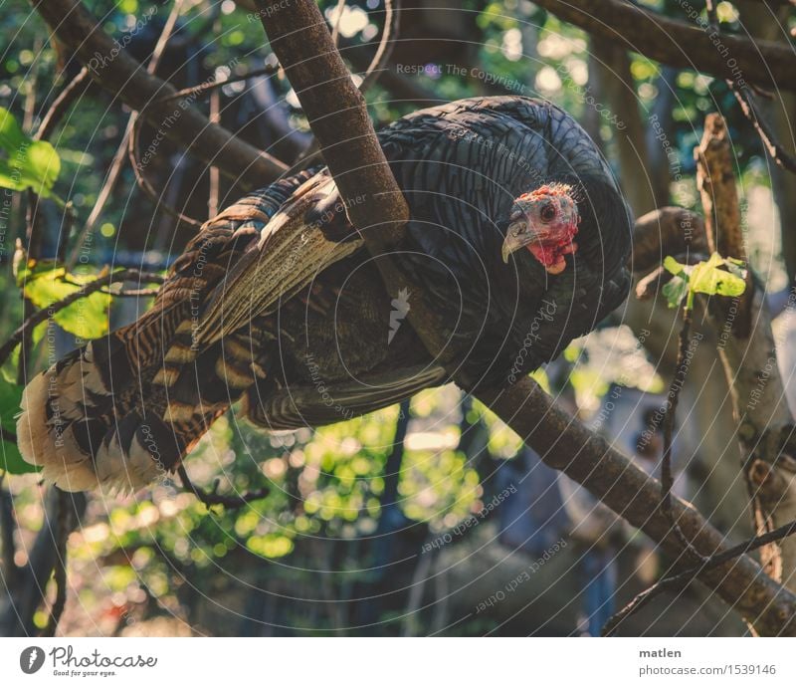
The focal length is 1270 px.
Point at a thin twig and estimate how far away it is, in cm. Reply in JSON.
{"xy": [671, 430], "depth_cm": 142.6}
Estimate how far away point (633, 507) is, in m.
1.64
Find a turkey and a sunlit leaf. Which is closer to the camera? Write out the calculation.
Turkey: pixel (335, 306), depth ≈ 147.4 cm
Sunlit leaf: pixel (59, 289), depth ≈ 167.6 cm
Compare the depths: 147.4 < 167.6
Answer: turkey
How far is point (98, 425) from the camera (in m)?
1.51
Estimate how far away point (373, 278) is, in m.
1.45
